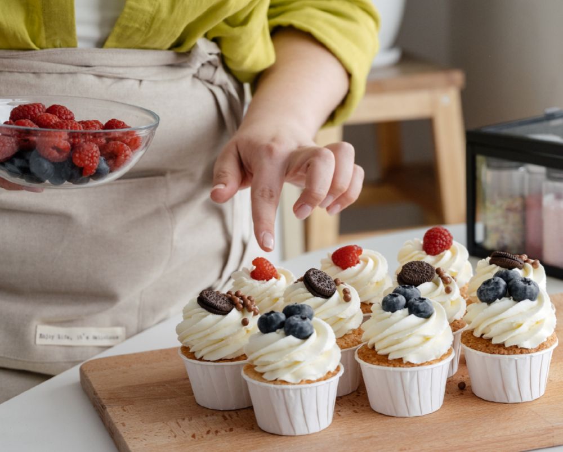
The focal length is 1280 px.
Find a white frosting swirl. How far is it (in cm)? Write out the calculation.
Pixel: (295, 354)
Opposite edges: (248, 356), (339, 351)
Size in the image = sqrt((339 - 248)^2 + (356 - 351)^2) = 91 px
Actual size: about 5.7 cm
Distance = focal length * actual size / size in the image = 1280 * 5.7 / 91 = 80.2 cm
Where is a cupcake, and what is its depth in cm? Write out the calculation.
Pixel: (293, 372)
Opposite edges: (293, 308), (293, 435)
Size in the image = 435 - 308 = 127 px
Actual size: about 7.9 cm
Distance = focal length * actual size / size in the image = 1280 * 7.9 / 127 = 79.6 cm
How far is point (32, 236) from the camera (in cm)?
95.4
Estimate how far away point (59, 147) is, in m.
0.783
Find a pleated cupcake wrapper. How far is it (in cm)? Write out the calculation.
Pixel: (294, 405)
Opposite edges: (253, 407), (334, 402)
Size in the image = sqrt((334 - 253)^2 + (407 - 402)^2) = 81 px
Actual size: about 5.0 cm
Distance = focal length * actual size / size in the image = 1280 * 5.0 / 81 = 79.0 cm
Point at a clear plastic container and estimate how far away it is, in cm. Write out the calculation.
Pixel: (504, 204)
Opposite edges: (503, 159), (506, 251)
Size in the image = sqrt((506 - 503)^2 + (251 - 159)^2) = 92 px
Actual size: about 8.0 cm
Distance = focal length * actual size / size in the image = 1280 * 8.0 / 92 = 111.3 cm
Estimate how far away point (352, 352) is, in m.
0.863
